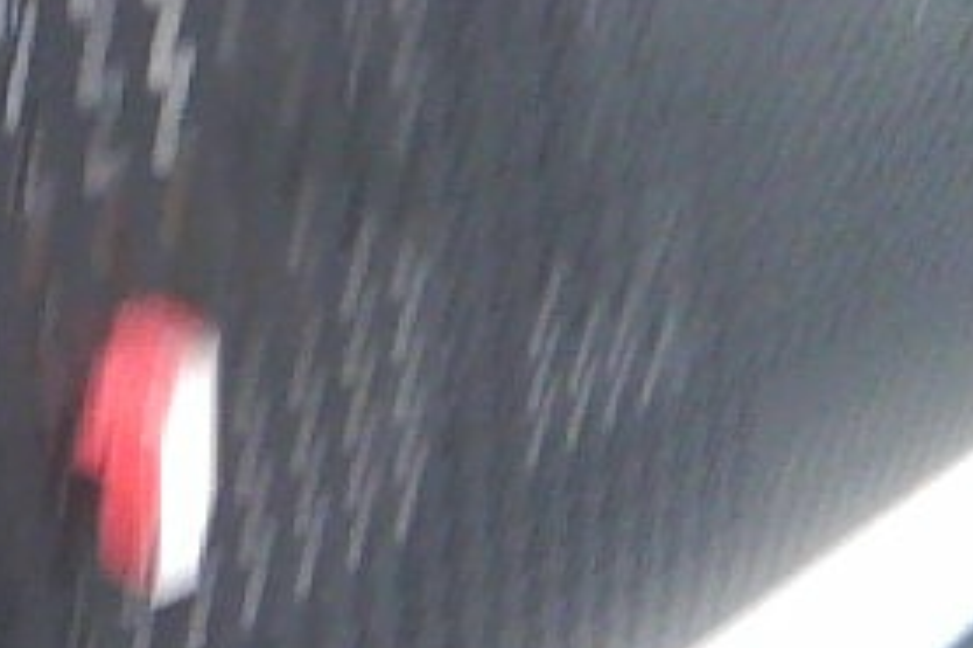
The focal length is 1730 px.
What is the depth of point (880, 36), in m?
0.502
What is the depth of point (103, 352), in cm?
32.3
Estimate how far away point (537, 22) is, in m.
0.388
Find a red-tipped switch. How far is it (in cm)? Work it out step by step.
Location: (152, 446)
Edge pixels: (75, 447), (215, 452)
Span in pixels = √((215 - 75)² + (452 - 447)²) = 140 px
Actual span ≈ 2.7 cm
Depth = focal length × actual span / span in pixels = 1730 × 2.7 / 140 = 33.4 cm
